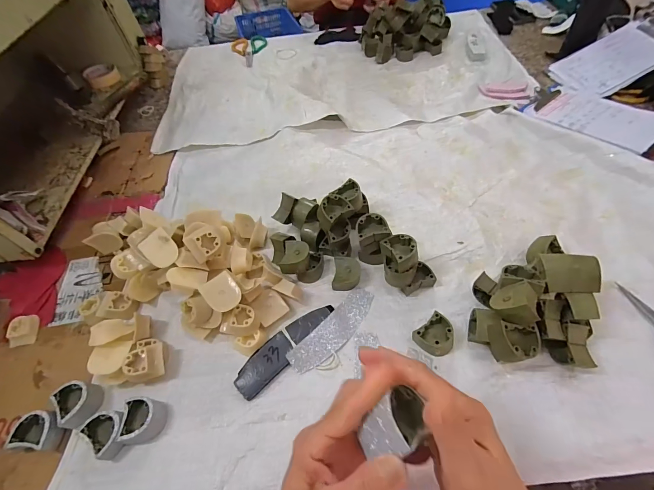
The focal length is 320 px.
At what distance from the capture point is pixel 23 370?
0.439 m

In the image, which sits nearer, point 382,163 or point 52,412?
point 52,412

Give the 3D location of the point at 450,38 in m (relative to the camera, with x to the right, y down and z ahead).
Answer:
(0.356, -0.595, 0.923)

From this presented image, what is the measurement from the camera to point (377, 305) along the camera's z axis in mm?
456

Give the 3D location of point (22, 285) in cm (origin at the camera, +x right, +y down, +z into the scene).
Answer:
(-49.7, 6.6, 52.3)

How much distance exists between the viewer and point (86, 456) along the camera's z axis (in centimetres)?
37.3

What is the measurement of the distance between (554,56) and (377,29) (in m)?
0.459

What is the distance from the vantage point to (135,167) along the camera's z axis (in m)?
0.690

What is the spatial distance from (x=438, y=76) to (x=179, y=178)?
0.673 metres

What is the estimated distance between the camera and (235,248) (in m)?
0.466

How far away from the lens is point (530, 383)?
1.211 feet

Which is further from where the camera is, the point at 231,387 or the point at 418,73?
the point at 418,73

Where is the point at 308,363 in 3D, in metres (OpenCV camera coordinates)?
(-0.024, 0.153, 0.415)

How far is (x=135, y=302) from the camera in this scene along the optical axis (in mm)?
487

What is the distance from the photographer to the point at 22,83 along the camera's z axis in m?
0.765

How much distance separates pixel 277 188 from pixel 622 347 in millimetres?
543

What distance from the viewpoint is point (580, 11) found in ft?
2.496

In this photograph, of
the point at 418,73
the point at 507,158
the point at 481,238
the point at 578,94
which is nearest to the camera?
the point at 481,238

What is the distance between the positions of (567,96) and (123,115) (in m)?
1.030

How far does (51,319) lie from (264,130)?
51.5 centimetres

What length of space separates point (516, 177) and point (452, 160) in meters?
0.112

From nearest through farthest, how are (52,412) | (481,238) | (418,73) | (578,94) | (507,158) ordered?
(52,412), (481,238), (507,158), (578,94), (418,73)

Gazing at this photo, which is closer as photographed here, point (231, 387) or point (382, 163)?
point (231, 387)
